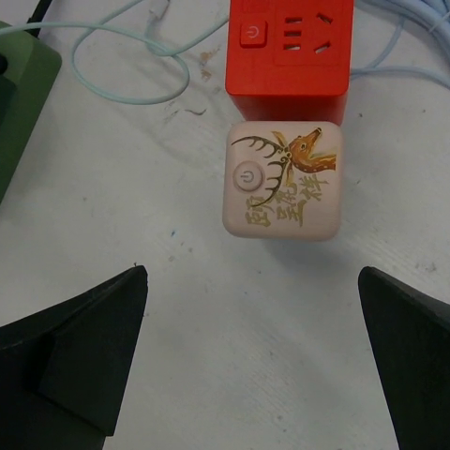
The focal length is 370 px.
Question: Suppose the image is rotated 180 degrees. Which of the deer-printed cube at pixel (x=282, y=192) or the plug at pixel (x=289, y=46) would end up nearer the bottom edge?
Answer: The plug.

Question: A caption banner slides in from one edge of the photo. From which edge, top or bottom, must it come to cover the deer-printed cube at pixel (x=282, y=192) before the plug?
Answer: Bottom.

